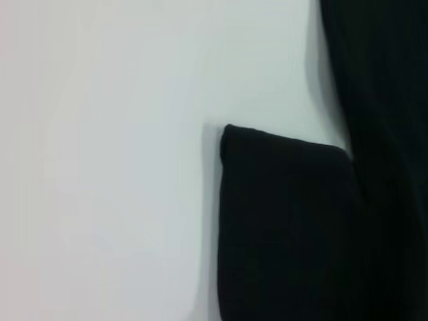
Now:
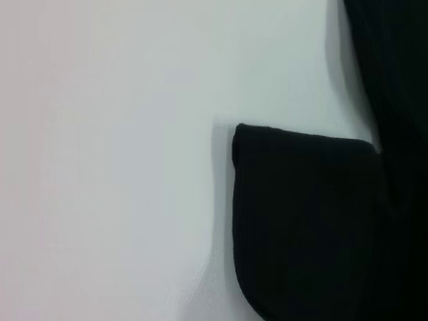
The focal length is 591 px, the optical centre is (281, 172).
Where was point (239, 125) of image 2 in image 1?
[227, 126]
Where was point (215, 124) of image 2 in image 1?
[205, 124]
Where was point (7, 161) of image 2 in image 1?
[18, 143]
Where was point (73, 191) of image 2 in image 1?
[77, 174]
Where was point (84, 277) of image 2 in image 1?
[84, 252]
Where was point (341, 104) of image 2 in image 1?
[319, 115]
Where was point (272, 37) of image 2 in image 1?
[259, 50]
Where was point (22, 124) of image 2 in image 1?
[33, 110]
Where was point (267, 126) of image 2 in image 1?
[252, 128]
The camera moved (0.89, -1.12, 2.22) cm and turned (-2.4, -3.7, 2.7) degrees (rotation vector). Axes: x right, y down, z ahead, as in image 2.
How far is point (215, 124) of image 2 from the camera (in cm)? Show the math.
Match in image 1: (205, 124)
Lens distortion: small
With the camera's turn undone = (205, 124) rotated by (2.4, 3.7, -2.7) degrees = (241, 102)
Parallax in x = 241 - 215 = 26 px
Pixels from centre = 241 - 281 = -40 px
Depth = (focal length · move right - pixels from centre · move ahead) / parallax = (591 · 0.89 - (-40) · 2.22) / 26 = (525.99 - (-88.8)) / 26 = 614.79 / 26 = 23.6 cm
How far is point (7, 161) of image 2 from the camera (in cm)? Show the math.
Match in image 1: (18, 143)
Lens distortion: small
With the camera's turn undone = (18, 143) rotated by (2.4, 3.7, -2.7) degrees = (60, 130)
Parallax in x = 60 - 7 = 53 px
Pixels from centre = 60 - 281 = -221 px
Depth = (focal length · move right - pixels from centre · move ahead) / parallax = (591 · 0.89 - (-221) · 2.22) / 53 = (525.99 - (-490.62)) / 53 = 1016.61 / 53 = 19.2 cm
